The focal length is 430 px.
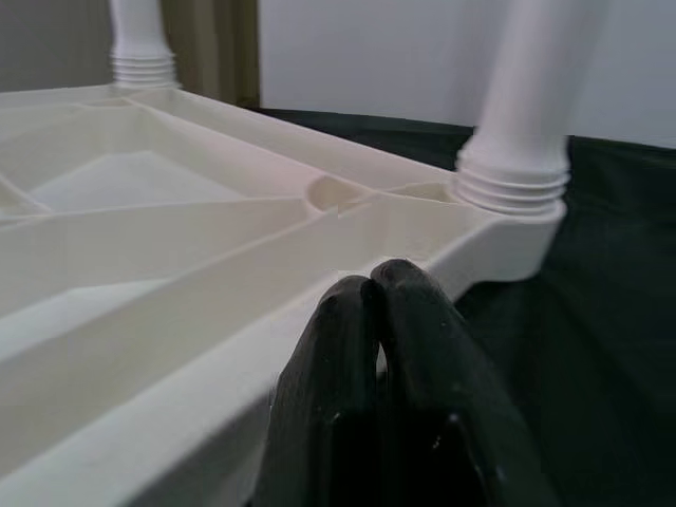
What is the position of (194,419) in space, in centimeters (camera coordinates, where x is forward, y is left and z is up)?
(9.2, 3.1, -3.7)

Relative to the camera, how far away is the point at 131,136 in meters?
0.292

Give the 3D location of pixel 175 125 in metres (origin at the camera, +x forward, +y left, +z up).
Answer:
(0.294, 0.113, 0.085)

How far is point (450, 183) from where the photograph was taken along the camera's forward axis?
0.657 feet

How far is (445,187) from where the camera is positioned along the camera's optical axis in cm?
20.6

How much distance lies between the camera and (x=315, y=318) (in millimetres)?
81

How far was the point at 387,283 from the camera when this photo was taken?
85 millimetres

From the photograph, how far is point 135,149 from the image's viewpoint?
0.292 meters

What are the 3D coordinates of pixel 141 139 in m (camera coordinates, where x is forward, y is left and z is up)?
(0.295, 0.137, 0.075)

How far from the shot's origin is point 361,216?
0.606ft

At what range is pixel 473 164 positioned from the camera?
7.17 inches

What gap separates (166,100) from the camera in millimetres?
314
